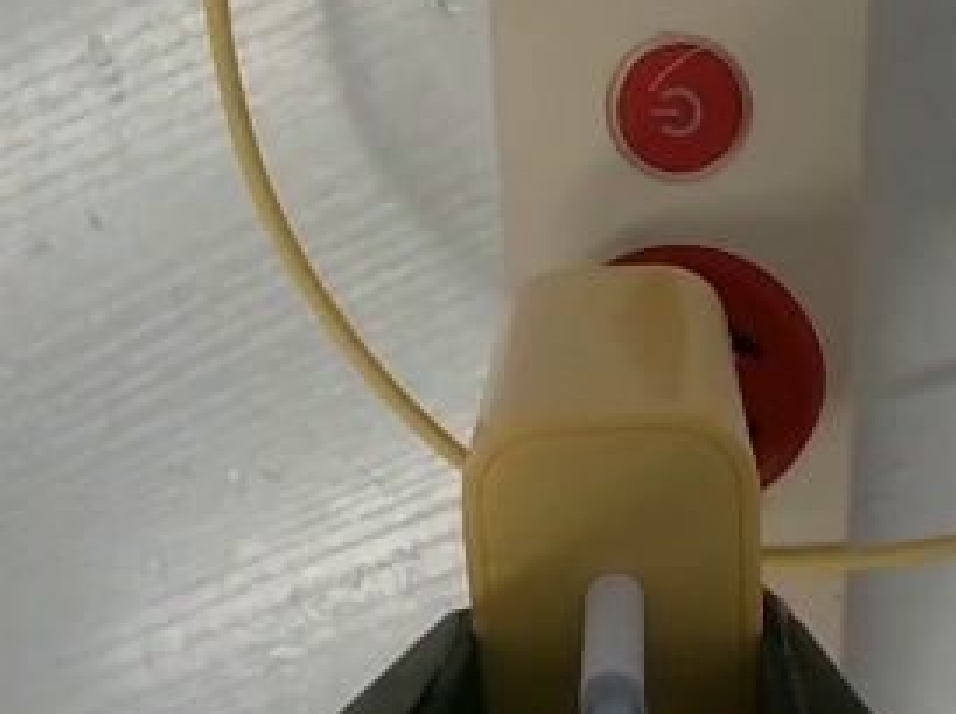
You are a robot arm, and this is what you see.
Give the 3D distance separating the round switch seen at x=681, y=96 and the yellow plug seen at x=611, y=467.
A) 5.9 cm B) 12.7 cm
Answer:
A
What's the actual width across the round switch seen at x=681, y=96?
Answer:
1.7 cm
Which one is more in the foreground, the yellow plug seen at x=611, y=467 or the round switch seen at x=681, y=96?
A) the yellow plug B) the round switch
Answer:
A
